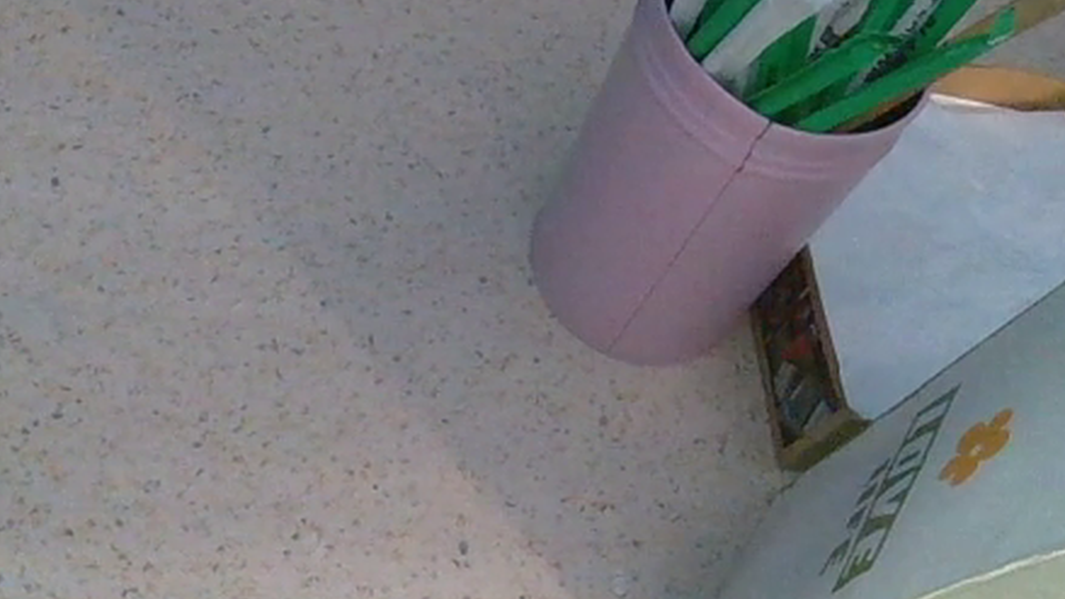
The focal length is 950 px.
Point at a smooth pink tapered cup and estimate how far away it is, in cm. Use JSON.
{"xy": [687, 197], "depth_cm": 33.1}
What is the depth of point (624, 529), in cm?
38.6
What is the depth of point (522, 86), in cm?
49.2
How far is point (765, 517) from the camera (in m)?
0.395
